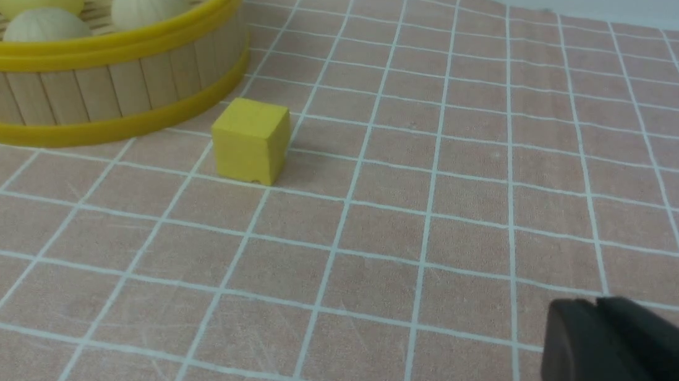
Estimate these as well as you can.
[INFO] deeper of the point at x=391, y=212 and the point at x=645, y=31: The point at x=645, y=31.
[INFO] depth gap the point at x=138, y=17 vs the point at x=311, y=359: 0.125 m.
[INFO] the point at x=459, y=42 depth estimate: 0.487 m.
